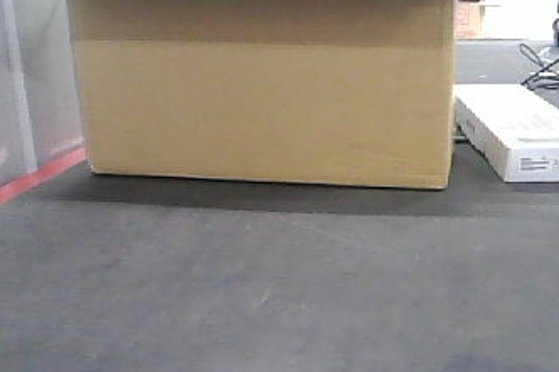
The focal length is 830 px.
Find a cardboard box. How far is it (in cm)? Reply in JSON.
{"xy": [251, 74], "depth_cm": 99.0}
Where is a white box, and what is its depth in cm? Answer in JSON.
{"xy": [529, 140], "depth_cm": 109.0}
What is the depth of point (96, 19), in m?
0.986
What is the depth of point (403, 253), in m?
0.798
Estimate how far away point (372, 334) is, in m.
0.620
